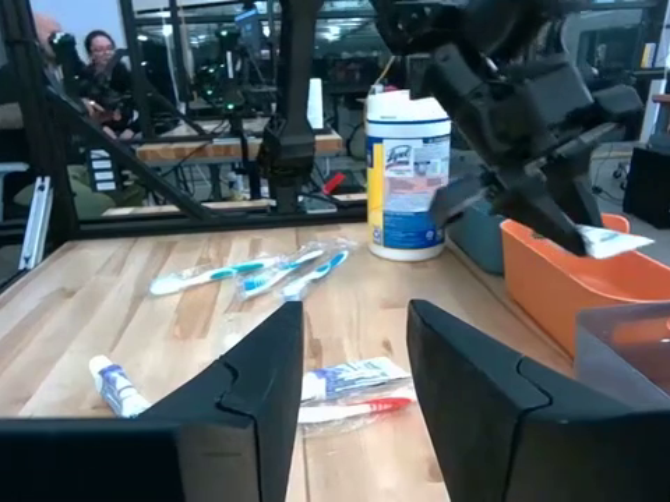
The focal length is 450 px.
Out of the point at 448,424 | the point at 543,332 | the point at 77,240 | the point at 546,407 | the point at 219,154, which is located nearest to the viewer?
the point at 546,407

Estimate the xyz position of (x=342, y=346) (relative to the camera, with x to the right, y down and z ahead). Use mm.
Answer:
(7, 89, 424)

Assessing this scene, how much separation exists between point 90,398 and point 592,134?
1.492 feet

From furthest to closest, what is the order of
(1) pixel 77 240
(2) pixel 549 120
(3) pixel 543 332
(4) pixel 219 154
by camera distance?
(4) pixel 219 154 > (1) pixel 77 240 > (3) pixel 543 332 > (2) pixel 549 120

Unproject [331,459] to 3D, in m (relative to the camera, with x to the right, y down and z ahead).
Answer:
(-0.003, 0.139, 0.302)

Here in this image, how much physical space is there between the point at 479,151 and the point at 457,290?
190 mm

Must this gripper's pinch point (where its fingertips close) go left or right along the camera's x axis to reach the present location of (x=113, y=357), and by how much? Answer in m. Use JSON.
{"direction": "left", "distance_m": 0.213}

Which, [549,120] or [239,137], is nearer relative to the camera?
[549,120]

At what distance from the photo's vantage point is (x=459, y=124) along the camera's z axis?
0.40 meters

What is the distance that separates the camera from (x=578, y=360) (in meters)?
0.31

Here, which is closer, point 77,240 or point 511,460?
point 511,460

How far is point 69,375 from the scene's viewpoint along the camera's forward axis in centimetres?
38.9

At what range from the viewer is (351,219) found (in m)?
0.76

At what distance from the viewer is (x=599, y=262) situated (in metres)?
0.52

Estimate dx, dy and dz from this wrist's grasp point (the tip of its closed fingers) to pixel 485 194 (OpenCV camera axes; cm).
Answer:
(10.6, -6.1, 23.7)

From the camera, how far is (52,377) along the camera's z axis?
387mm

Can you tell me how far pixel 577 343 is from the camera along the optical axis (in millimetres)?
304

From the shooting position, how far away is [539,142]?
0.36m

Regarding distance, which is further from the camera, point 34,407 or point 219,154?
point 219,154

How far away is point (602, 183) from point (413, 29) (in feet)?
12.67

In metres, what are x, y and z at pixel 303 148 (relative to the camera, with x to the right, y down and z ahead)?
(-0.049, -0.160, 0.709)

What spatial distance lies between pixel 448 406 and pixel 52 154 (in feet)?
2.48

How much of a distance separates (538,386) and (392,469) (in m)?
0.26

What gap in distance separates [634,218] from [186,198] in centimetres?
335.0

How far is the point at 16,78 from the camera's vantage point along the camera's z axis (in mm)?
617

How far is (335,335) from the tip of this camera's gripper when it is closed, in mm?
339

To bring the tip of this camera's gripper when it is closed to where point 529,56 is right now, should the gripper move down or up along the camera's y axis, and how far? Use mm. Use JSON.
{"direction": "up", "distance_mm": 166}
